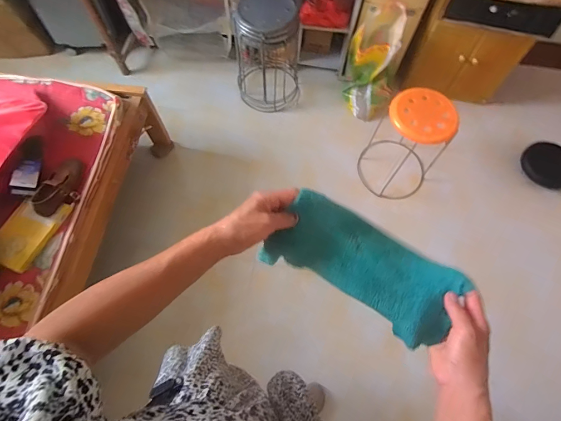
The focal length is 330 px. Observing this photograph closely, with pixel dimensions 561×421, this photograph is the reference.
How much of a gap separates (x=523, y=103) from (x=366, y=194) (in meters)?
0.957

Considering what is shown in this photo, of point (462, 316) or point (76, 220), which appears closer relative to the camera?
point (462, 316)

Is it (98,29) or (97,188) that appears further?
(98,29)

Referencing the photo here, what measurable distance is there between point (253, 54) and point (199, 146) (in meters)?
0.569

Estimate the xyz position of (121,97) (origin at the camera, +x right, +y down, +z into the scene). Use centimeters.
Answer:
(-64.4, -45.9, 131.8)

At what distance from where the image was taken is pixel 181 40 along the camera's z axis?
178.8 centimetres

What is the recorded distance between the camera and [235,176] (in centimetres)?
174.5

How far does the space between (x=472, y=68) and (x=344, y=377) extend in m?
1.582

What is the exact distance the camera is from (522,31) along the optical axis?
1.362 metres

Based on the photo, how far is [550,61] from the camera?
1.909 metres

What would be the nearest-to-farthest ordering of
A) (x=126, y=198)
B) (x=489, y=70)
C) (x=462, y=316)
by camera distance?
(x=462, y=316) < (x=126, y=198) < (x=489, y=70)

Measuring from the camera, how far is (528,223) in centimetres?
170.6

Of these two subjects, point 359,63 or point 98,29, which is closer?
point 359,63

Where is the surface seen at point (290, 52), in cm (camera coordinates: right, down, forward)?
(5.4, -83.6, 171.5)

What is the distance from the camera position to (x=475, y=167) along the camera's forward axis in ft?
5.802

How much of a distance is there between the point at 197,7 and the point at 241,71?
36.6cm

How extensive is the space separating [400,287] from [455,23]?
59.39 inches

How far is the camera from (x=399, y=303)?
0.432 m

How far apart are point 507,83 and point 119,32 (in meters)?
2.147

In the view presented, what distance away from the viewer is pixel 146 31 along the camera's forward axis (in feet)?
5.899

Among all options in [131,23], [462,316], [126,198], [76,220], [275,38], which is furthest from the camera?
[131,23]

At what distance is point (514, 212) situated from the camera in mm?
1729

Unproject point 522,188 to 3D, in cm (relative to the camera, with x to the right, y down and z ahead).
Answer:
(126.7, -11.5, 169.9)
